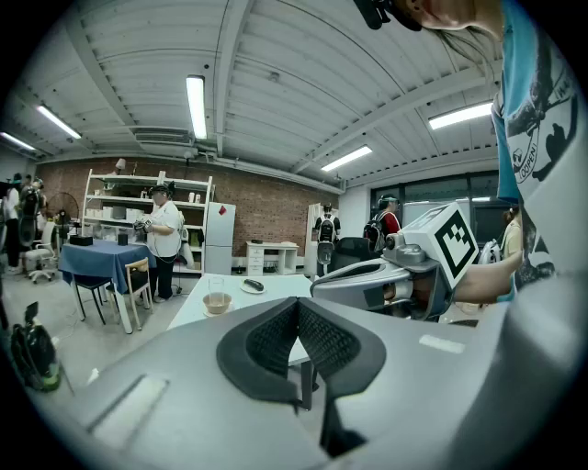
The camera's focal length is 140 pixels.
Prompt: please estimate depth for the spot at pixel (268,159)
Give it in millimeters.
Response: 3267 millimeters

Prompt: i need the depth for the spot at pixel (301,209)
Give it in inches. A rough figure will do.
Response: 156 inches

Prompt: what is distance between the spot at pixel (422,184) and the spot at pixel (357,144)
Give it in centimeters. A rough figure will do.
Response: 192 centimeters

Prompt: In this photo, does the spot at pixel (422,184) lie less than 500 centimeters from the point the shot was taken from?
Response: yep

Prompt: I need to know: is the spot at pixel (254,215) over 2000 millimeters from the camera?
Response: yep

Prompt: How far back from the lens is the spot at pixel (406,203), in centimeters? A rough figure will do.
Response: 289 centimeters

